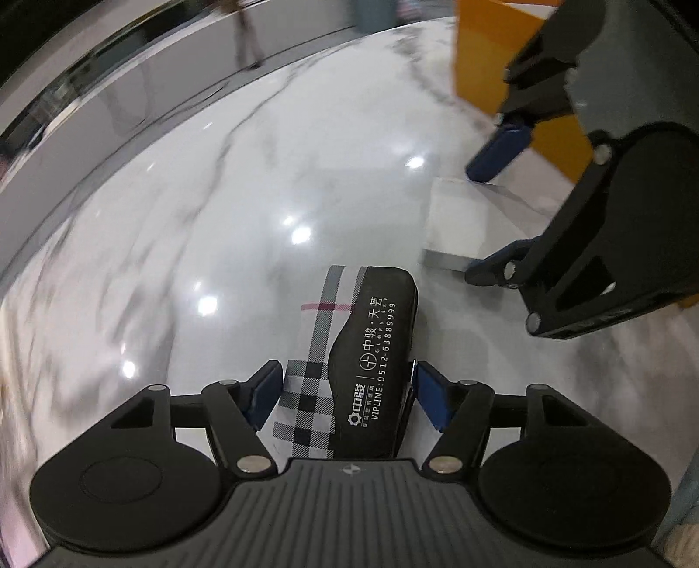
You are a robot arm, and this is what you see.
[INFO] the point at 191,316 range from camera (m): 0.203
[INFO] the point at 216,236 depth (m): 0.231
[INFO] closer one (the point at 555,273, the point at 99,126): point at 555,273
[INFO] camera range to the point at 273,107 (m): 0.304
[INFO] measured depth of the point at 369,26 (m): 1.229
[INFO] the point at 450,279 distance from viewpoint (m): 0.191
